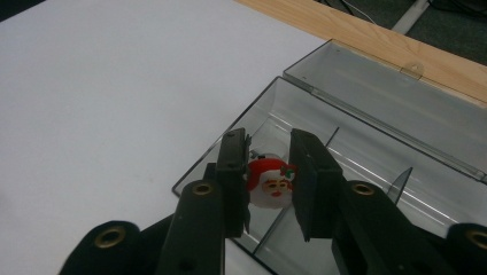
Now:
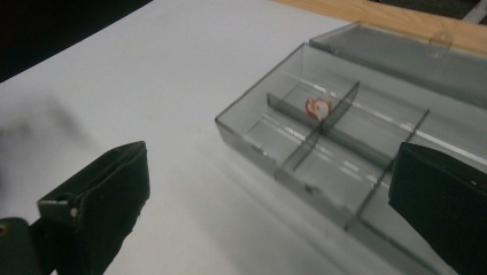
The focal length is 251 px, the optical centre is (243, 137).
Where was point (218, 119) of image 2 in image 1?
[176, 189]
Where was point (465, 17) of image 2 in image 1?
[405, 14]
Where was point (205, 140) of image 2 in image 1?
[158, 193]
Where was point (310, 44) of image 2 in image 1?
[284, 77]
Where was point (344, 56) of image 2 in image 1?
[323, 97]
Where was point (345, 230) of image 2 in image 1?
out of view
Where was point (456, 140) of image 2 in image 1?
[435, 197]
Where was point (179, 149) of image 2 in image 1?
[125, 207]
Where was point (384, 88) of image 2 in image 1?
[365, 136]
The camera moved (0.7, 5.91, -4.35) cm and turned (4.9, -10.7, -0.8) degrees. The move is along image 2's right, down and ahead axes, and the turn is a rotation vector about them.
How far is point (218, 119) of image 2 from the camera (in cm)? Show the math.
Match in image 1: (176, 189)
Lens distortion: small
Corrected for the turn = (176, 189) rotated by (-4.9, 10.7, 0.8) degrees = (223, 209)
Disparity in y = 209 - 119 = 90 px
Pixels from centre = 209 - 137 = 72 px
Depth = (focal length * move down - pixels from centre * move ahead) / disparity = (251 * 5.91 - 72 * (-4.35)) / 90 = (1483.41 - (-313.2)) / 90 = 1796.61 / 90 = 20.0 cm
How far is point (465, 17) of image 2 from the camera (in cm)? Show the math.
Match in image 1: (405, 14)
Lens distortion: small
Corrected for the turn = (405, 14) rotated by (-4.9, 10.7, 0.8) degrees = (474, 26)
Disparity in x = 474 - 465 = 9 px, too small to triangulate
Estimated depth ≈ 118.9 cm
